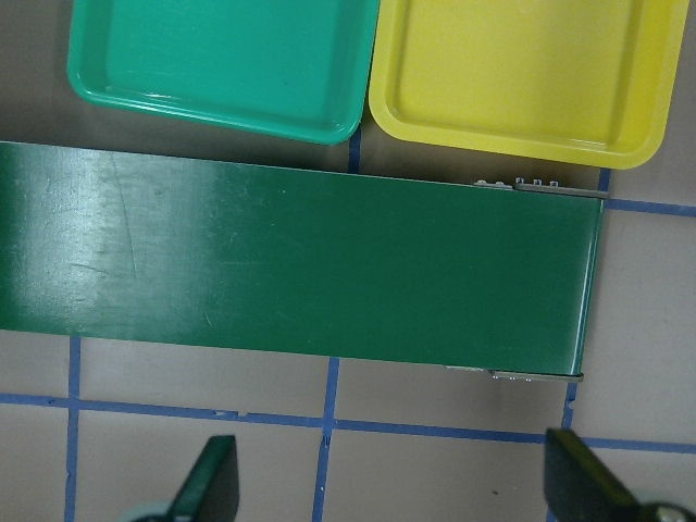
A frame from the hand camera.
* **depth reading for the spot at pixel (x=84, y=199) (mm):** 400
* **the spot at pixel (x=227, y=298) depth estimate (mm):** 413
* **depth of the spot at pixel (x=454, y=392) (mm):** 501
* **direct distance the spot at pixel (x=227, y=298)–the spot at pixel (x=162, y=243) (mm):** 68
